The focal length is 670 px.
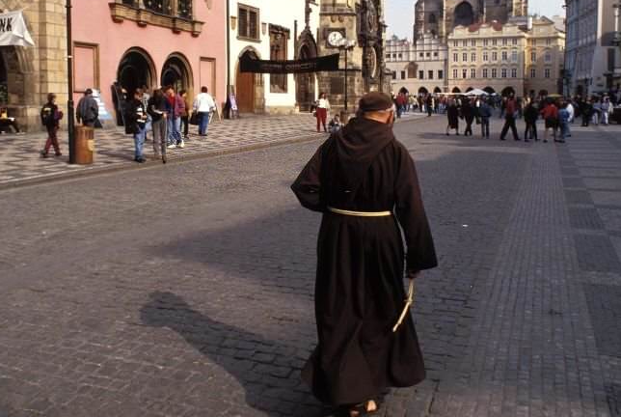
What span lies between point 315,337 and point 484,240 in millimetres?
3610

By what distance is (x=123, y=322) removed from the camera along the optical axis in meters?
4.77

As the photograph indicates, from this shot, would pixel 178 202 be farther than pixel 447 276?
Yes

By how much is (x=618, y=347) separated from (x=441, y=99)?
70.1 m

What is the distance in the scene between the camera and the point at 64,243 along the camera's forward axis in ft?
23.4

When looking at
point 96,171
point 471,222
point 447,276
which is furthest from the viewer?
point 96,171

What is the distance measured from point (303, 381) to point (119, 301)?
90.4 inches

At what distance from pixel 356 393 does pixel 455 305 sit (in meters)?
2.19

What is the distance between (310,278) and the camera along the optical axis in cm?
601

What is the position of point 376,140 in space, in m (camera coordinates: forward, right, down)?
(3.34, 0.33, -0.34)

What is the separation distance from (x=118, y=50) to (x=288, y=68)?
8.89 metres

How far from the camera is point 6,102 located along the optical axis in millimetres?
20472

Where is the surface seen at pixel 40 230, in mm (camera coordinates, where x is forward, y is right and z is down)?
(7767, -3187, 258)

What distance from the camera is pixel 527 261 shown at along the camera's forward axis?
6784 mm

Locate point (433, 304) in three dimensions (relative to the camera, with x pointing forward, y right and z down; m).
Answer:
(5.35, 0.95, 0.74)

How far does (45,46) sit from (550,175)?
15473mm

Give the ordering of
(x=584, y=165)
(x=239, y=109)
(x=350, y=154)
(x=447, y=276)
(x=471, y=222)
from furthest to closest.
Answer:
1. (x=239, y=109)
2. (x=584, y=165)
3. (x=471, y=222)
4. (x=447, y=276)
5. (x=350, y=154)

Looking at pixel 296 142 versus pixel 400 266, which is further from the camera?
pixel 296 142

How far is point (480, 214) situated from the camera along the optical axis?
30.3 ft

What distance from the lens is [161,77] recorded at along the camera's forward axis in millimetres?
27266

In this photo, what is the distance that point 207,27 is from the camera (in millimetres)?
30441

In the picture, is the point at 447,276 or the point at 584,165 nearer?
the point at 447,276

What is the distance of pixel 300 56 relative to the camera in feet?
131
